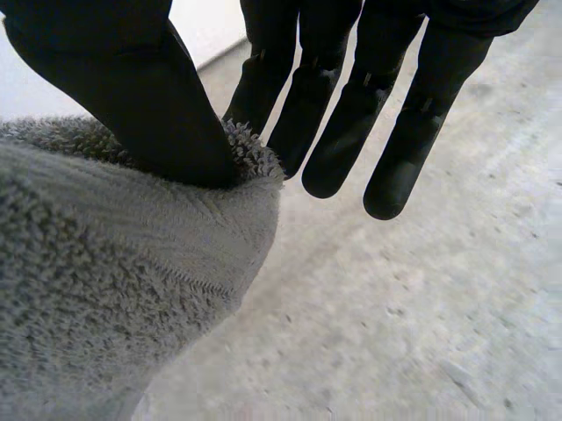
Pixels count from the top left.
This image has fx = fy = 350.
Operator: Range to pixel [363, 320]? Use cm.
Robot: 55.9 centimeters
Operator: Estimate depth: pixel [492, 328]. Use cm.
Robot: 51.9 centimeters
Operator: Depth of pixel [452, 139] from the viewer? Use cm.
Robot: 68.4 centimeters
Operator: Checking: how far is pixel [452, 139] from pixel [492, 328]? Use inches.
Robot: 14.2 inches
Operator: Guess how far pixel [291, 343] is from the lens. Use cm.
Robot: 56.7 centimeters
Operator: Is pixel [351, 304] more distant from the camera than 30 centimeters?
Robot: yes
